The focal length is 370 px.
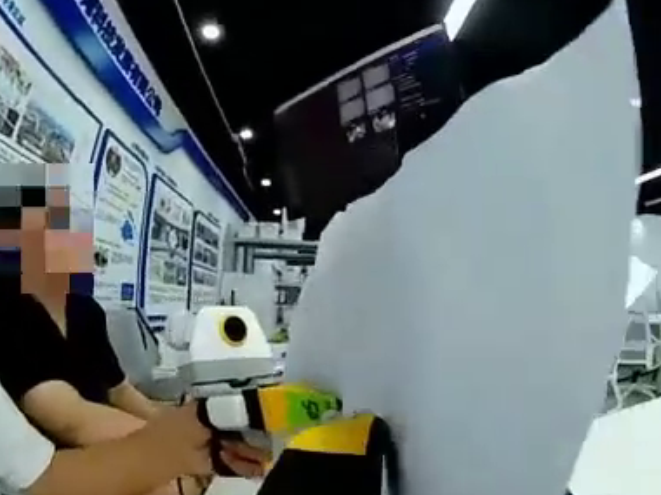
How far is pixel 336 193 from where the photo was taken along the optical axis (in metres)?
0.948

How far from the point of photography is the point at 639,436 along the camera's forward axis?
0.390 meters

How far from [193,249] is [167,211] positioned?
755 millimetres

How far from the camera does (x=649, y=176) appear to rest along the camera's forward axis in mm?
3270

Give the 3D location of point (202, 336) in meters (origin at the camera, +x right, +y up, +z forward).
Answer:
(-0.109, -0.072, 0.288)

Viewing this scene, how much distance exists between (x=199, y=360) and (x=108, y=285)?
211.9 cm

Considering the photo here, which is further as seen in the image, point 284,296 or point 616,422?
point 284,296

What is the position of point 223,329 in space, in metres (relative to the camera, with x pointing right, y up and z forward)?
(-0.093, -0.068, 0.299)

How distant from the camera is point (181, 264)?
10.672ft

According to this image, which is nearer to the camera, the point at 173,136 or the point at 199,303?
the point at 173,136

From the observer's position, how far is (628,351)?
7.612ft

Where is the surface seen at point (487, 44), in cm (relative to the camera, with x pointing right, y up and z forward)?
(116.2, 164.4, 239.0)

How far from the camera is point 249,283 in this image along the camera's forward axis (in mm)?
4752

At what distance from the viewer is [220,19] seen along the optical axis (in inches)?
92.59

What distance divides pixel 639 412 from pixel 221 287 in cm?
457.2

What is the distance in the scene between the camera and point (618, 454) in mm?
360

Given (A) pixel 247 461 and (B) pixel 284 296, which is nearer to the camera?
(A) pixel 247 461

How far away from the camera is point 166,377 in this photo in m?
2.042

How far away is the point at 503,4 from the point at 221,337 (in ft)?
9.029

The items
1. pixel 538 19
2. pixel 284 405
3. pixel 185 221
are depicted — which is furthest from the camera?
pixel 185 221

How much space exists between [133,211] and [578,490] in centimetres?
264.7

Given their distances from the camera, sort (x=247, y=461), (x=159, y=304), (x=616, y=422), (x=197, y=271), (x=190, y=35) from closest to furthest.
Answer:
(x=247, y=461) → (x=616, y=422) → (x=190, y=35) → (x=159, y=304) → (x=197, y=271)

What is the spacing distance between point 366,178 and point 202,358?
67.1cm
